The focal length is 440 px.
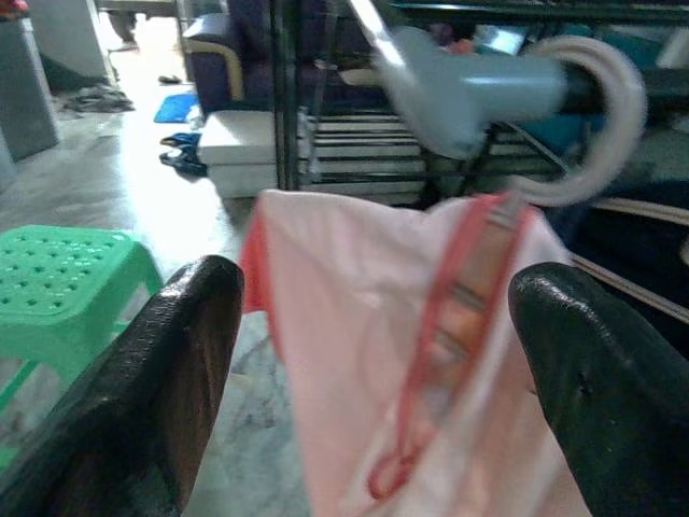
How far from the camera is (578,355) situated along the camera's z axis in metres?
0.07

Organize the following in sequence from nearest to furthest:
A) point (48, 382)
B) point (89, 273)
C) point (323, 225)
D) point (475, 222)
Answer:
point (475, 222) < point (323, 225) < point (89, 273) < point (48, 382)

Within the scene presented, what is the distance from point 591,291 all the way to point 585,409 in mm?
21

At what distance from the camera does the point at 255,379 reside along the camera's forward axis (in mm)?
1023

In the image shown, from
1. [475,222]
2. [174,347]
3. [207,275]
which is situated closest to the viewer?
[174,347]

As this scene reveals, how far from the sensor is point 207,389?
79 millimetres

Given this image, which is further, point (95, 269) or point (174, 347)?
point (95, 269)

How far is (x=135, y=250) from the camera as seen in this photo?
74.3 centimetres

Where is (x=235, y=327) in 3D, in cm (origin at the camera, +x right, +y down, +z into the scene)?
(-2.5, 1.6, 9.7)

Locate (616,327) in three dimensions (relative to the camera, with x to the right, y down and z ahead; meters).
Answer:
(0.043, 0.012, 0.071)

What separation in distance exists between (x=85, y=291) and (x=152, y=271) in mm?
161

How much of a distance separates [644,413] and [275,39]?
960 mm

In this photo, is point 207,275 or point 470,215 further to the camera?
point 470,215

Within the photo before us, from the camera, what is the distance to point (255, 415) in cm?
95.2

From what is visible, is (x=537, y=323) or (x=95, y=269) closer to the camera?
(x=537, y=323)

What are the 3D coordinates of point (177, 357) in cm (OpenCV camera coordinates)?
(-2.6, 1.5, 6.5)

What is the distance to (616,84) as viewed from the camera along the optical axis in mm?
165

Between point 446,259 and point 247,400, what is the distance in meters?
0.85

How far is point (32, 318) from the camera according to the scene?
60.1cm

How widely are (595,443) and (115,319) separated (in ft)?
2.36

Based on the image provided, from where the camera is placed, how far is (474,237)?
0.23 meters

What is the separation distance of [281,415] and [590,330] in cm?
96.2

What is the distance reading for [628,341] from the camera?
6.8cm
